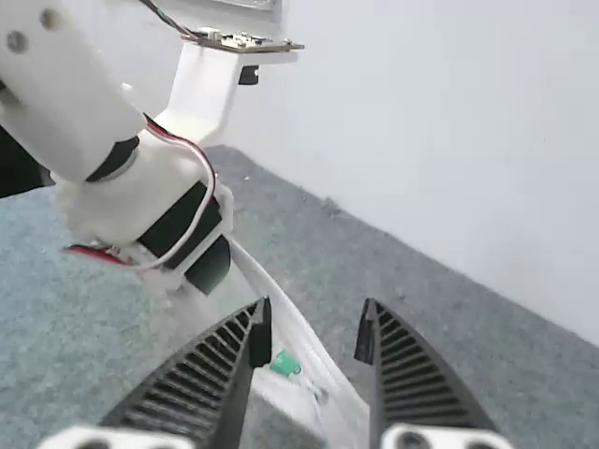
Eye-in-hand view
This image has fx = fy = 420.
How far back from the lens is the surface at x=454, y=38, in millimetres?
408 mm
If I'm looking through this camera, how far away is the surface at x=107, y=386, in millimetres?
323 mm
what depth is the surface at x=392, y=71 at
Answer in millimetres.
462 mm
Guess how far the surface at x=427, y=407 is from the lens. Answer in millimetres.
82 mm
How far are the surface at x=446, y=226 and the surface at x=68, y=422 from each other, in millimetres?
392 mm
